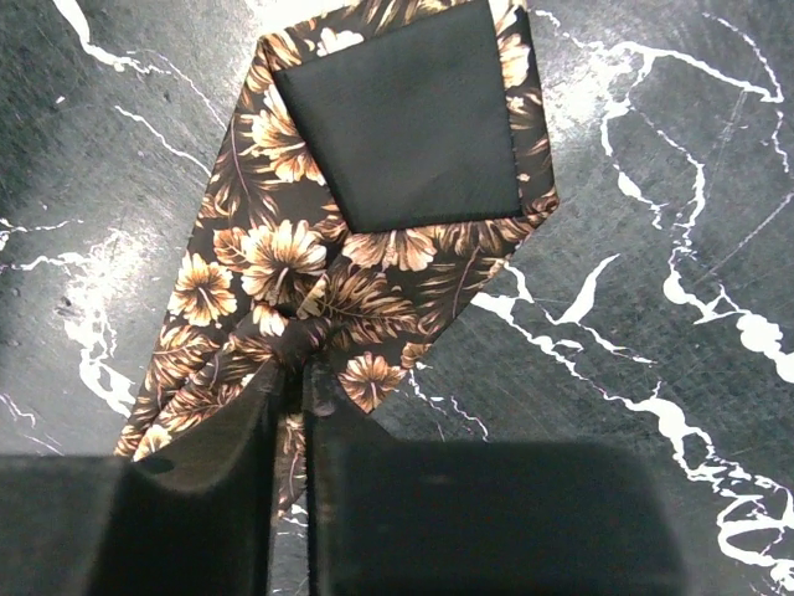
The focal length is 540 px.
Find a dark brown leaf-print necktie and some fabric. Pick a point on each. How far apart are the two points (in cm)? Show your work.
Dark brown leaf-print necktie: at (370, 207), depth ≈ 13.3 cm
Fabric: at (293, 286), depth ≈ 14.6 cm
Gap across the image ≈ 2.7 cm
Depth gap = 14.6 - 13.3 = 1.3 cm
Distance = √(gap across the image² + depth gap²) = √(2.7² + 1.3²) = 3.0 cm
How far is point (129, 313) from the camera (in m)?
0.17
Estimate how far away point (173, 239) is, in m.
0.16
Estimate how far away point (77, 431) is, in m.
0.21
